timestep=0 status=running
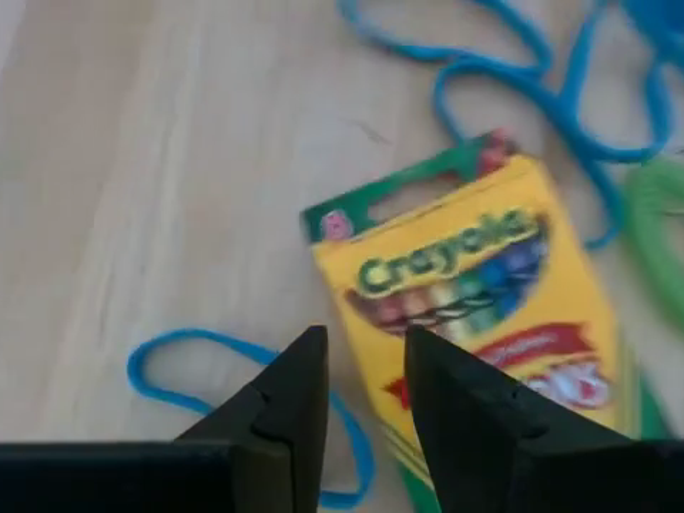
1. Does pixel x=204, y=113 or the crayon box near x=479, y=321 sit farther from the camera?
Pixel x=204, y=113
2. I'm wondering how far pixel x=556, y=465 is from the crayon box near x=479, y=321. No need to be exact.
8 cm
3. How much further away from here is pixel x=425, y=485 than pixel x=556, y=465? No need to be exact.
7 cm
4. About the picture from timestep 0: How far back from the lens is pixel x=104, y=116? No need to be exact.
16 cm
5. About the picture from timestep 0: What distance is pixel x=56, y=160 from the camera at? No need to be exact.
15 cm
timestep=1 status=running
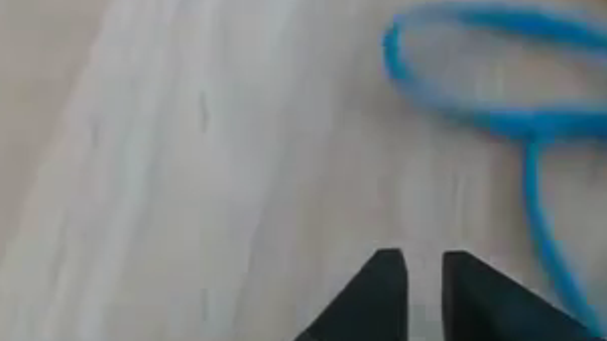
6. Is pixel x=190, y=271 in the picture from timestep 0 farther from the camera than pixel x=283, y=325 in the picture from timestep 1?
Yes
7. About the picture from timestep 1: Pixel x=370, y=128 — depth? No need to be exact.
14 cm
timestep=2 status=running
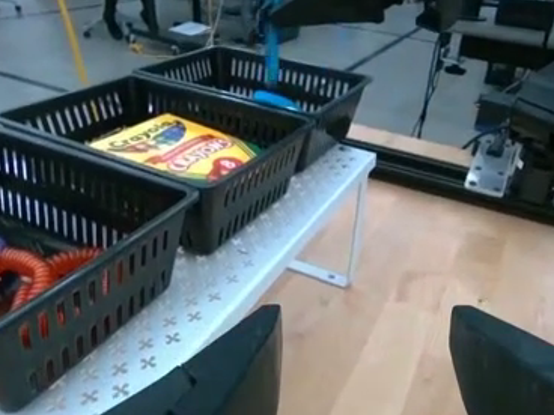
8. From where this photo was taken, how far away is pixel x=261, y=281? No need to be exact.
25 cm
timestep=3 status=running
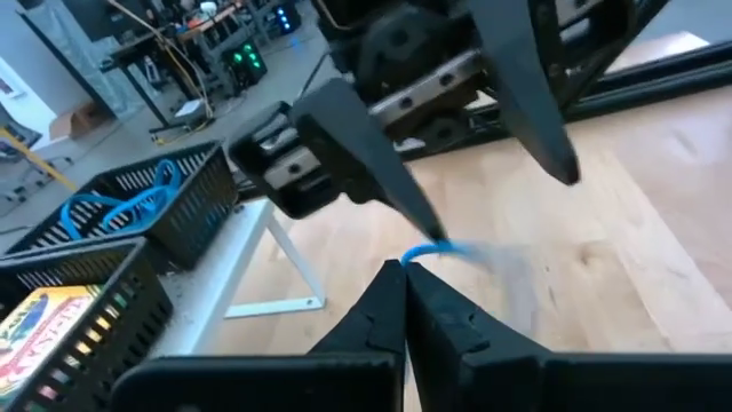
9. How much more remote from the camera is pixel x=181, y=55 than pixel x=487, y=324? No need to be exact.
396 cm
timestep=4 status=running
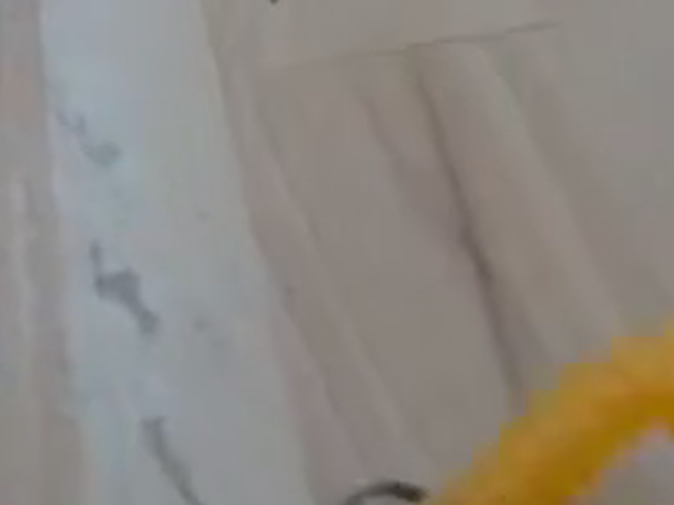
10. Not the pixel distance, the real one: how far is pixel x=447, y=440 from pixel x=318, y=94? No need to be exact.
4 cm
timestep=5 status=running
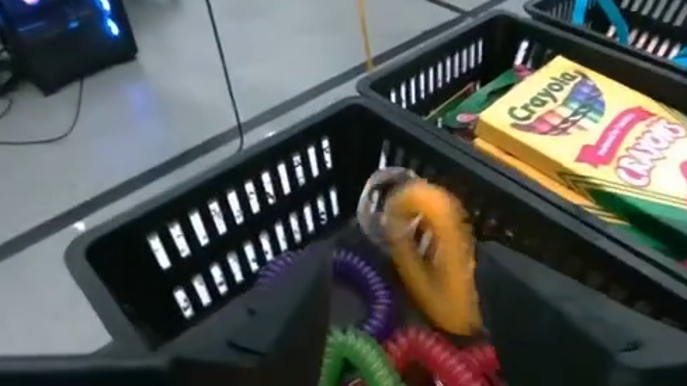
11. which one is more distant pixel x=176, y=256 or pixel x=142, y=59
Pixel x=142, y=59
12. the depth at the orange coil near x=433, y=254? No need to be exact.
16 cm
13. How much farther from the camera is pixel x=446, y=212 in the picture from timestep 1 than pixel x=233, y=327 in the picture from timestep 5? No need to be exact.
7 cm
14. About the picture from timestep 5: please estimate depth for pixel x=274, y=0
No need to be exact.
270 cm
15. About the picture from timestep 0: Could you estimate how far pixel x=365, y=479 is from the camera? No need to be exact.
13 cm
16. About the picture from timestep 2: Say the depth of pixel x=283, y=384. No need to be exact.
36 cm
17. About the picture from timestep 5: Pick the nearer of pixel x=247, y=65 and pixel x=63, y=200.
Pixel x=63, y=200
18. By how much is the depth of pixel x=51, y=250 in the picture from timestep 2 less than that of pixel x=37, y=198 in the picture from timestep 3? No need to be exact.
381 cm
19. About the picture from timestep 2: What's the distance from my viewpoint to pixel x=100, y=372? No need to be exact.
20 cm
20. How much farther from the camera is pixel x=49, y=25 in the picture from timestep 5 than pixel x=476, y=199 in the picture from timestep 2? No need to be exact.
137 cm
